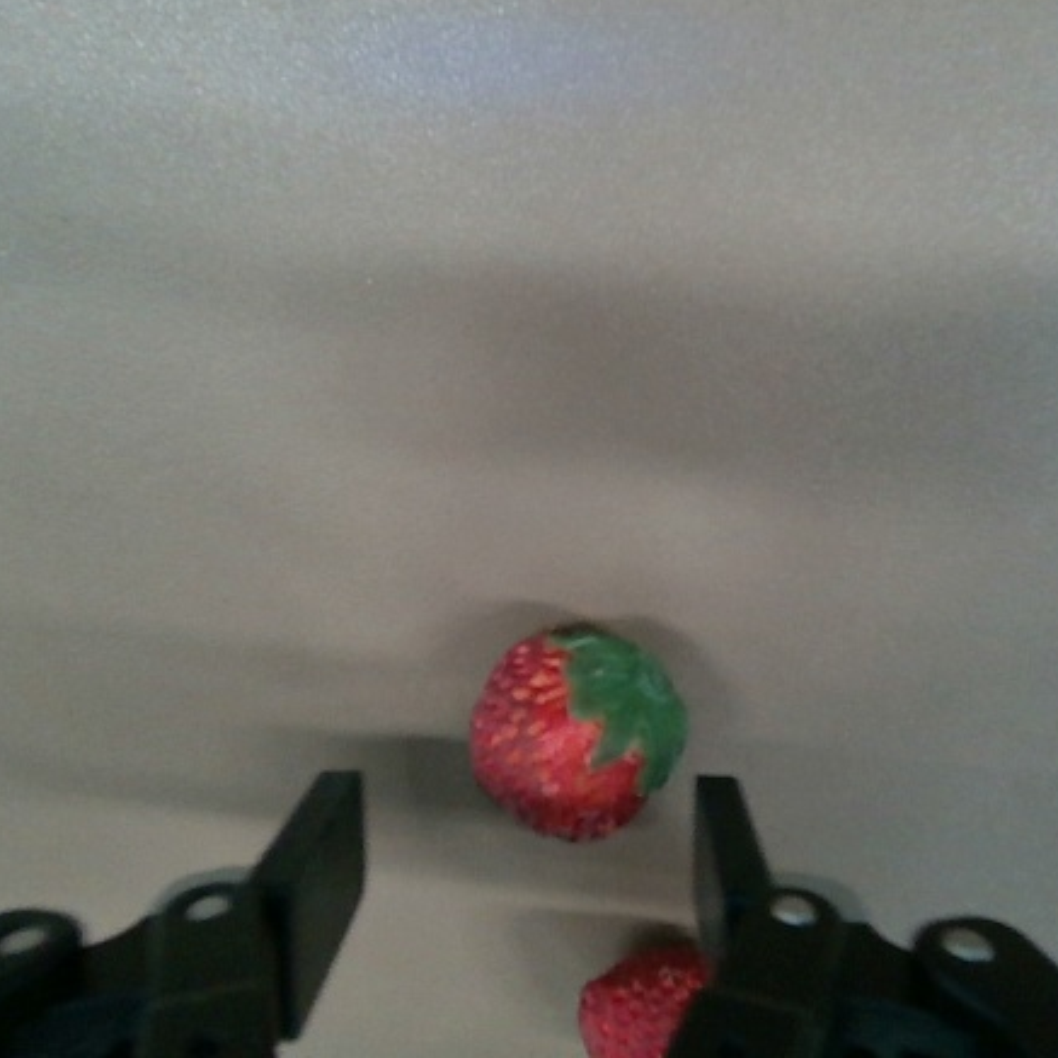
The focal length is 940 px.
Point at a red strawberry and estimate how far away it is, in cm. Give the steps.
Location: (577, 717)
Edge pixels: (514, 811), (637, 647)
Size in pixels = √((637 − 514)² + (811 − 647)²) = 205 px
Real size ≈ 3.2 cm
Depth = focal length × real size ÷ size in pixels = 940 × 3.2 ÷ 205 = 14.7 cm
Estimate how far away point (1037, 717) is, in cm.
16.5
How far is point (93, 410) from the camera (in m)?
0.148
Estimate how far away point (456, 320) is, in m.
0.144
